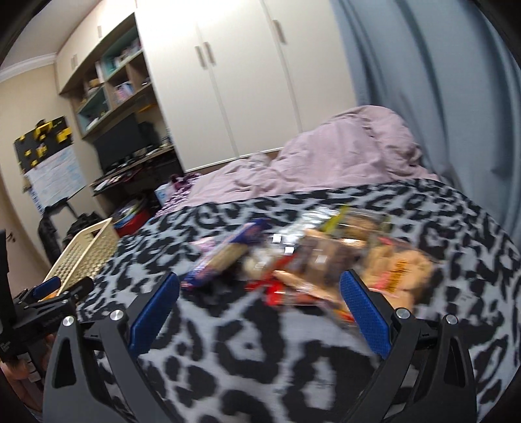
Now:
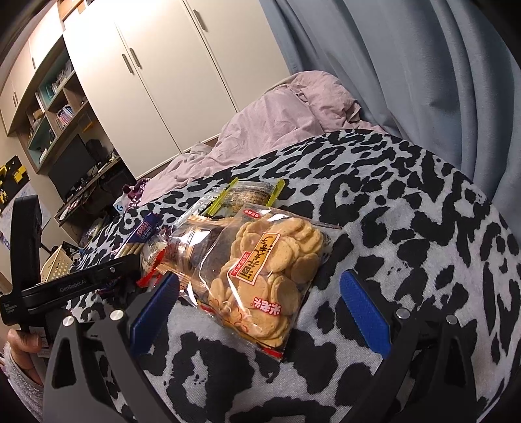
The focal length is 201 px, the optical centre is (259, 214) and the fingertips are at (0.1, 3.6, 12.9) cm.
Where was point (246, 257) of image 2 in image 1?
[386, 276]
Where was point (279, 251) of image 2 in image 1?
[411, 274]
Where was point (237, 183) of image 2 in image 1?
[350, 209]
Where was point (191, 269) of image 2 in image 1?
[329, 281]
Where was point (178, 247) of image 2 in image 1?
[309, 259]
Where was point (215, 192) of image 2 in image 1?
[320, 211]
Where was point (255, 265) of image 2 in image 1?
[396, 283]
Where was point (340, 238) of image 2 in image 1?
[436, 270]
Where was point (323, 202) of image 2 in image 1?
[420, 241]
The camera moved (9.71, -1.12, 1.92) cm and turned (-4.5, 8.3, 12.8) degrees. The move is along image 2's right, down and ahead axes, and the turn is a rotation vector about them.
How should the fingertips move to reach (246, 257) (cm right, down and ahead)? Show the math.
Same point in image 1: (386, 276)
Lens distortion: too large to triangulate
Depth by eye ≈ 13.0 cm
Right of the camera = (x − centre x) × depth ÷ focal length = (246 − 259) × 13.0 ÷ 201 = -0.8 cm
Down from the camera = (y − centre y) × depth ÷ focal length = (257 − 214) × 13.0 ÷ 201 = 2.8 cm
Offset = (right, down, depth) − fingertips = (-0.8, 2.8, 13.0) − (0.1, 3.6, 12.9) = (-0.9, -0.8, 0.1) cm
Between the fingers? yes
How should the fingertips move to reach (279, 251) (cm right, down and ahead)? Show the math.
Same point in image 1: (411, 274)
Lens distortion: too large to triangulate
Depth by eye ≈ 12.2 cm
Right of the camera = (x − centre x) × depth ÷ focal length = (279 − 259) × 12.2 ÷ 201 = 1.2 cm
Down from the camera = (y − centre y) × depth ÷ focal length = (251 − 214) × 12.2 ÷ 201 = 2.2 cm
Offset = (right, down, depth) − fingertips = (1.2, 2.2, 12.2) − (0.1, 3.6, 12.9) = (1.1, -1.4, -0.7) cm
Between the fingers? maybe
